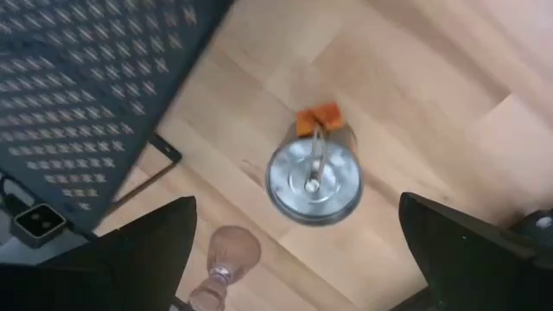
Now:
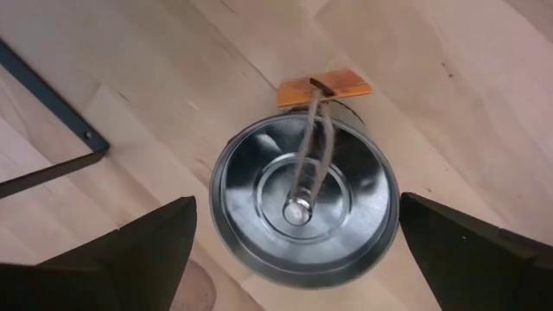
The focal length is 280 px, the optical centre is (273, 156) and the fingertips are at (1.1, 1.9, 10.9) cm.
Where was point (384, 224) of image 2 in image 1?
[358, 189]
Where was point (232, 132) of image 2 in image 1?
[268, 144]
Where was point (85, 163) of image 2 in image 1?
[167, 170]
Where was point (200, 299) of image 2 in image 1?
[250, 252]
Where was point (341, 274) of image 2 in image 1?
[338, 217]
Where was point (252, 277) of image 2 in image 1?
[289, 232]
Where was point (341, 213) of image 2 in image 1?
[334, 183]
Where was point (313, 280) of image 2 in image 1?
[323, 221]
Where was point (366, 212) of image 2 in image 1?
[347, 182]
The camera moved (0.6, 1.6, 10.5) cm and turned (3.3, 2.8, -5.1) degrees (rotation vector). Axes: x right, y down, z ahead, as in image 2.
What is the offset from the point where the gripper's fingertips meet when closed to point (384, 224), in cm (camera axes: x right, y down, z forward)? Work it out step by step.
In image 1: (358, 189)
Lens distortion: small
Corrected for the turn = (358, 189) rotated by (-3.3, -2.8, 5.1) degrees = (340, 212)
Shift in x = 340 - 384 = -44 px
Pixels from centre = 340 - 273 = 67 px
Depth = (focal length × move right - pixels from centre × move ahead) / shift = (280 × 0.6 - 67 × 10.5) / (-44) = (168 - 703.5) / (-44) = -535.5 / (-44) = 12.2 cm
Right of the camera = (x - centre x) × depth / focal length = (384 - 273) × 12.2 / 280 = 4.8 cm
Down from the camera = (y - centre y) × depth / focal length = (224 - 156) × 12.2 / 280 = 3.0 cm
Offset = (right, down, depth) - fingertips = (4.8, 3.0, 12.2) - (1.1, 1.9, 10.9) = (3.7, 1.1, 1.3) cm
Would the fingertips close on that exact spot? maybe
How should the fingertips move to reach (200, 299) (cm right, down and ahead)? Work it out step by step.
In image 1: (250, 252)
Lens distortion: small
Corrected for the turn = (250, 252) rotated by (-3.3, -2.8, 5.1) degrees = (226, 268)
Shift in y = 268 - 299 = -31 px
Pixels from centre = 268 - 156 = 112 px
Depth = (focal length × move down - pixels from centre × move ahead) / shift = (280 × 1.6 - 112 × 10.5) / (-31) = (448 - 1176) / (-31) = -728 / (-31) = 23.5 cm
Right of the camera = (x - centre x) × depth / focal length = (200 - 273) × 23.5 / 280 = -6.1 cm
Down from the camera = (y - centre y) × depth / focal length = (299 - 156) × 23.5 / 280 = 12.0 cm
Offset = (right, down, depth) - fingertips = (-6.1, 12.0, 23.5) - (1.1, 1.9, 10.9) = (-7.2, 10.1, 12.6) cm
Would the fingertips close on that exact spot? no
